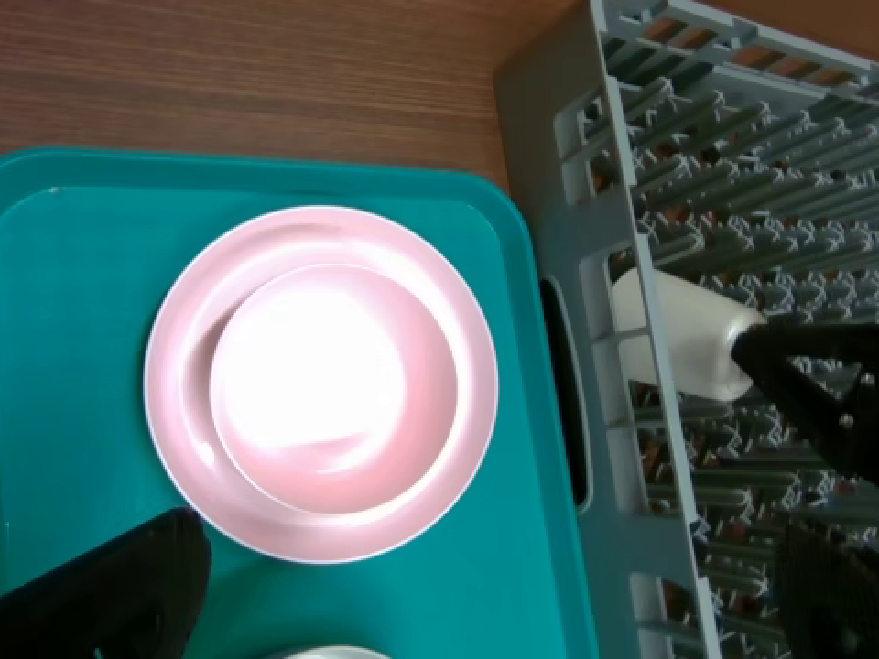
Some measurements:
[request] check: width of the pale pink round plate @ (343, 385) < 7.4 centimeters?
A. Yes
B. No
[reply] B.
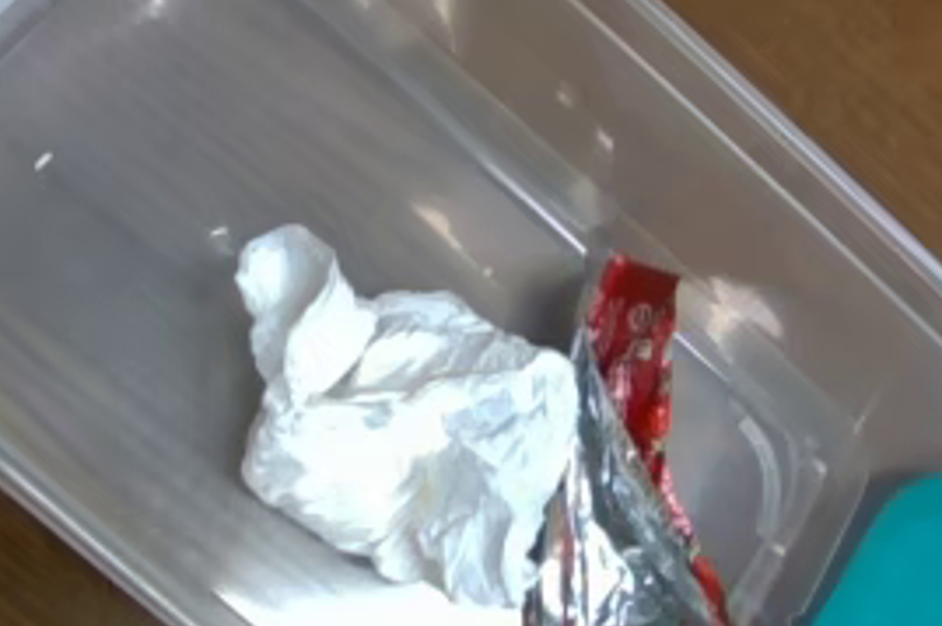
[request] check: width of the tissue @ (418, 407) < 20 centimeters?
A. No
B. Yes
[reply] B.
